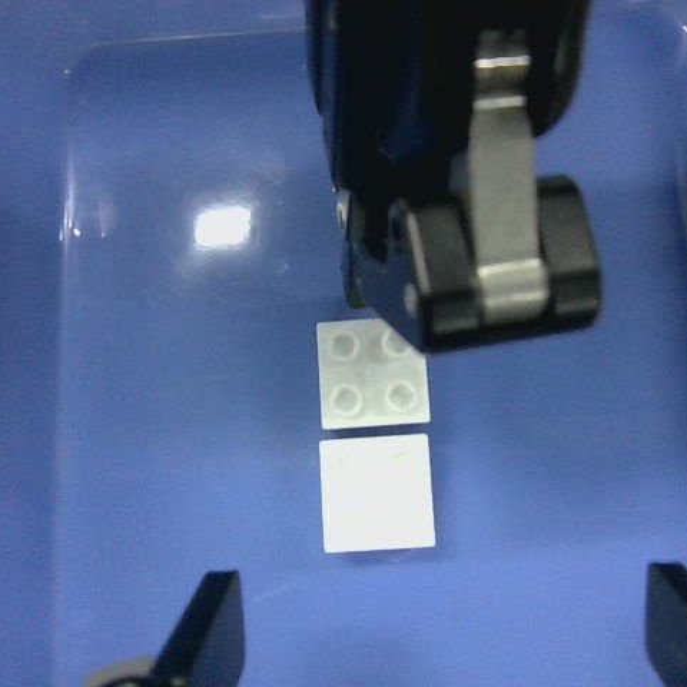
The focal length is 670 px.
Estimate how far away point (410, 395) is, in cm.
19.5
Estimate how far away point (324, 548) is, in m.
0.211
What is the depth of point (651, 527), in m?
0.207
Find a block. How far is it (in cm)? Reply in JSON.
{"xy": [377, 480], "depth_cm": 19.3}
